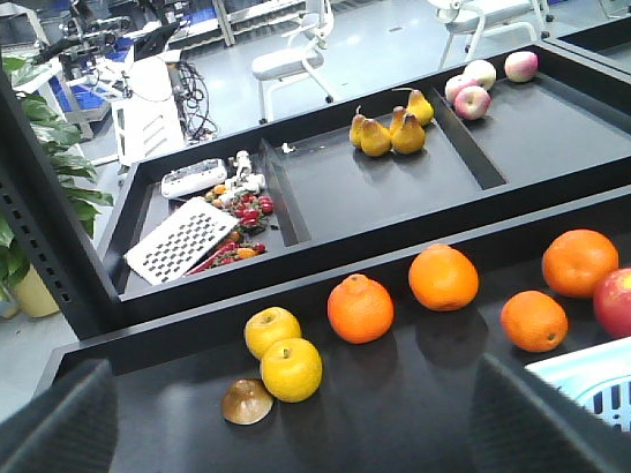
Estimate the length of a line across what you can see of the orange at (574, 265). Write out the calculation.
True size ~ 9.3 cm
Endpoints: (553, 290), (603, 235)
Size in the image = sqrt((603 - 553)**2 + (290 - 235)**2) = 74 px
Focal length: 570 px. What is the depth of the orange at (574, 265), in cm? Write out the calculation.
Distance from the camera = focal length * true size / size in the image = 570 * 9.3 / 74 = 71.6 cm
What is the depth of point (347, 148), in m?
1.43
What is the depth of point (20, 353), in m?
2.28
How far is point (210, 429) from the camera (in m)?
0.75
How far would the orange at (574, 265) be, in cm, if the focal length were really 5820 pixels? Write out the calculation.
Distance from the camera = focal length * true size / size in the image = 5820 * 9.3 / 74 = 731.4 cm
